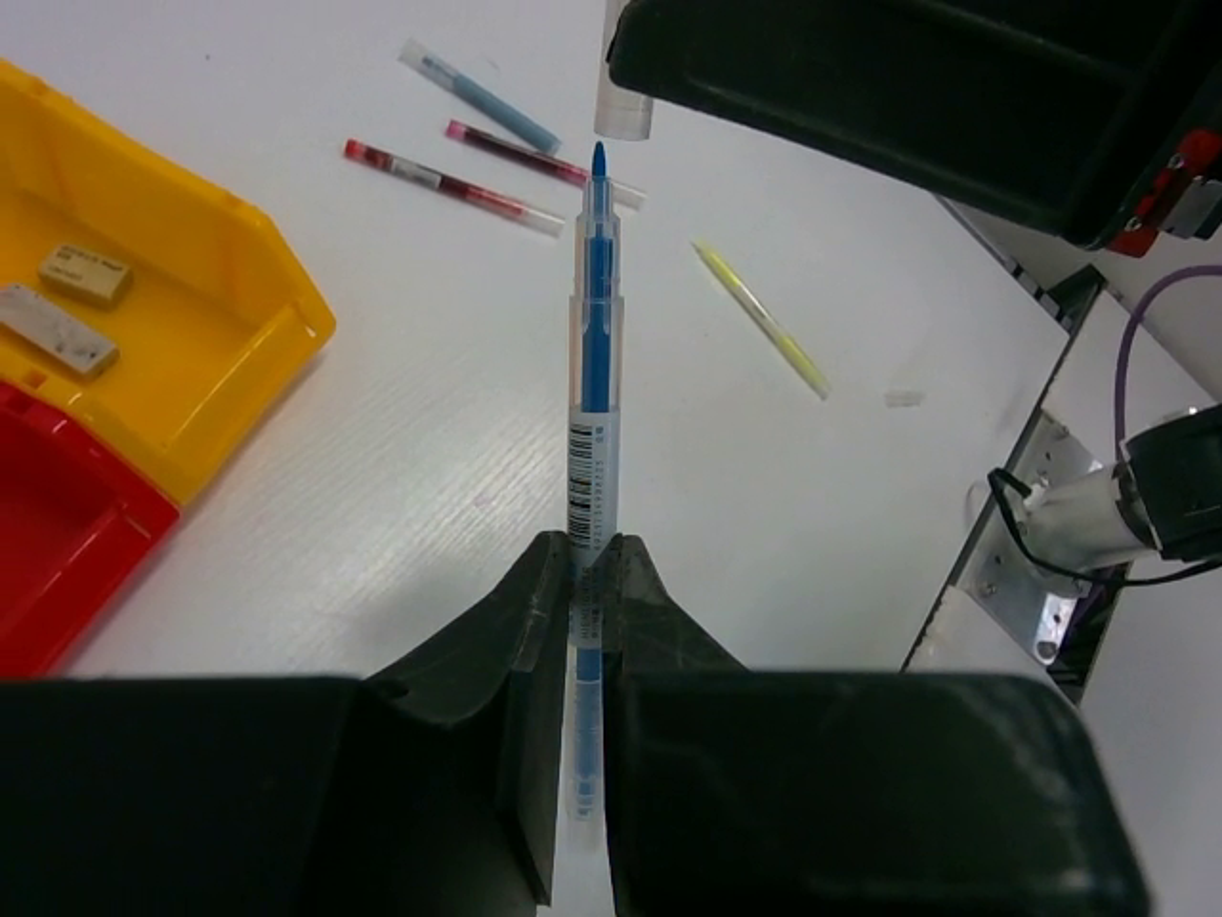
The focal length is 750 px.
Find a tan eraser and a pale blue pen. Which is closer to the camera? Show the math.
Tan eraser: at (79, 272), depth ≈ 35.6 cm
Pale blue pen: at (413, 56), depth ≈ 49.7 cm
Depths: 35.6 < 49.7
Closer: tan eraser
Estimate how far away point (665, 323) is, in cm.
49.8
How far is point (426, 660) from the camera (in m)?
0.085
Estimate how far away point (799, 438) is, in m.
0.508
